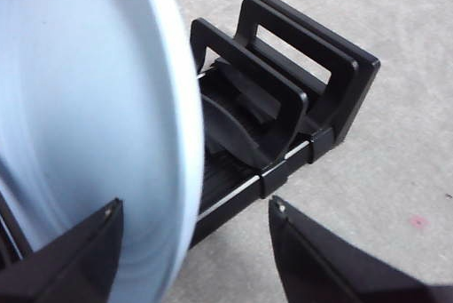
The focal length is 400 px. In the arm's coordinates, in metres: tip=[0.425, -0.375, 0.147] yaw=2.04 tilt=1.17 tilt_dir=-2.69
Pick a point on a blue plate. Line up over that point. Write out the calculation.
Blue plate: at (75, 93)
Going straight down, the gripper lands at: (196, 210)
Offset right in the picture: about -0.050 m
Offset up in the picture: about 0.052 m
Picture right, in the arm's axes = (cos(yaw), sin(yaw)) = (cos(2.04), sin(2.04)) = (-0.452, 0.892)
Picture up, in the arm's axes = (-sin(yaw), cos(yaw)) = (-0.892, -0.452)
Move = offset right * picture right + offset up * picture up = -0.050 * (-0.452, 0.892) + 0.052 * (-0.892, -0.452) = (-0.024, -0.068) m
Target = tip + move = (0.425, -0.375) + (-0.024, -0.068) = (0.401, -0.443) m
Length of the move = sqrt((-0.024)^2 + (-0.068)^2) = 0.072 m
Lined up to begin with (within 0.02 m)? 0.072 >= 0.02, so no
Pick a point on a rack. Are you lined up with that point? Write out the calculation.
Rack: at (323, 93)
Going straight down, the gripper lands at: (196, 210)
Offset right in the picture: about 0.091 m
Offset up in the picture: about 0.144 m
Picture right, in the arm's axes = (cos(yaw), sin(yaw)) = (cos(2.04), sin(2.04)) = (-0.452, 0.892)
Picture up, in the arm's axes = (-sin(yaw), cos(yaw)) = (-0.892, -0.452)
Move = offset right * picture right + offset up * picture up = 0.091 * (-0.452, 0.892) + 0.144 * (-0.892, -0.452) = (-0.170, 0.016) m
Target = tip + move = (0.425, -0.375) + (-0.170, 0.016) = (0.255, -0.359) m
Length of the move = sqrt((-0.170)^2 + 0.016^2) = 0.171 m
Lined up (within 0.02 m)? 0.171 >= 0.02, so no
